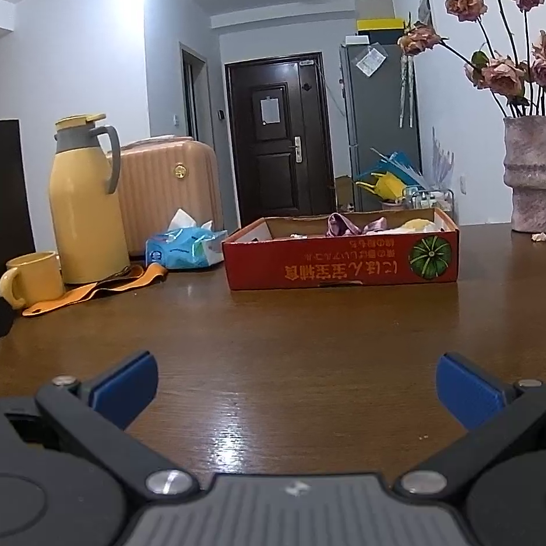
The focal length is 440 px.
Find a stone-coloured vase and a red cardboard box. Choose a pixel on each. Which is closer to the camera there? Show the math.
Stone-coloured vase: pixel (532, 177), depth ≈ 75.2 cm
Red cardboard box: pixel (342, 264), depth ≈ 56.9 cm
Depths: 56.9 < 75.2
Closer to the camera: red cardboard box
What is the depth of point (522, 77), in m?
0.632
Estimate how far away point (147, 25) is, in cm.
279.0
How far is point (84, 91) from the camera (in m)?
2.857
